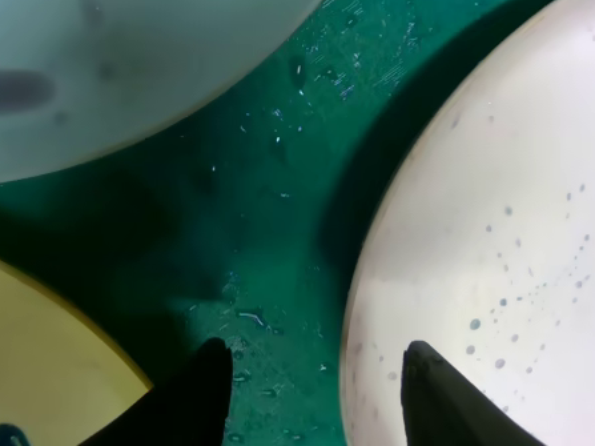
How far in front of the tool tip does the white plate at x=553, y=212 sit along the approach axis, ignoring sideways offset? 3.6 cm or so.
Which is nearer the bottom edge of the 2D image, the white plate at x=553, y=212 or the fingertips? The fingertips are nearer the bottom of the 2D image than the white plate at x=553, y=212.
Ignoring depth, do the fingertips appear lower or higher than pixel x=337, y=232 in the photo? The fingertips are lower in the photo.
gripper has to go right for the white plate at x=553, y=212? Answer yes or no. yes
